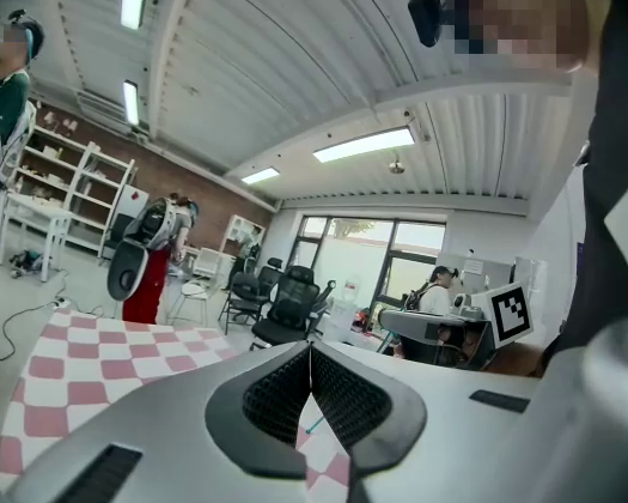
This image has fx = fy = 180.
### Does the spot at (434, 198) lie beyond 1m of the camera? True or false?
True.

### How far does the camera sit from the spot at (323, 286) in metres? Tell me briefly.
Around 3.92m.

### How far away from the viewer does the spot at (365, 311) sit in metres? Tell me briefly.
The spot at (365, 311) sits about 3.02m away.

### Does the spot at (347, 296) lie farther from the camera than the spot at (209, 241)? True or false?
False.

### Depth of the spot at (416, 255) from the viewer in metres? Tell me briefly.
2.91m, roughly.

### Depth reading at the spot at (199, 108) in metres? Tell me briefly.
Somewhere near 2.05m.

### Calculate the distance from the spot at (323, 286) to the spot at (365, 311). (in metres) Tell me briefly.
Best guess: 1.17m.

